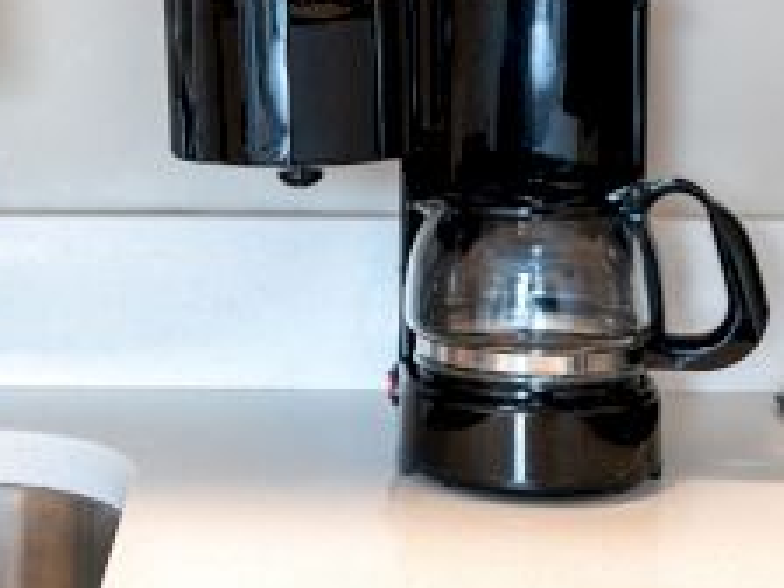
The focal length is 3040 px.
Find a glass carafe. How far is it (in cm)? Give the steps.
Location: (568, 288)
Opposite edges: (404, 285), (764, 292)
Apparent span = √((764 - 404)² + (292 - 285)²) = 360 px
Real span ≈ 17.3 cm
Depth = focal length × real span / apparent span = 3040 × 17.3 / 360 = 146.1 cm
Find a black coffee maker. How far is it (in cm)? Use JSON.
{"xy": [481, 190], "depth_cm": 145.2}
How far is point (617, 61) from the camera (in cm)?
144.5
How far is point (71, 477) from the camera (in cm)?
152.0
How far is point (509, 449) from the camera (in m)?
1.406
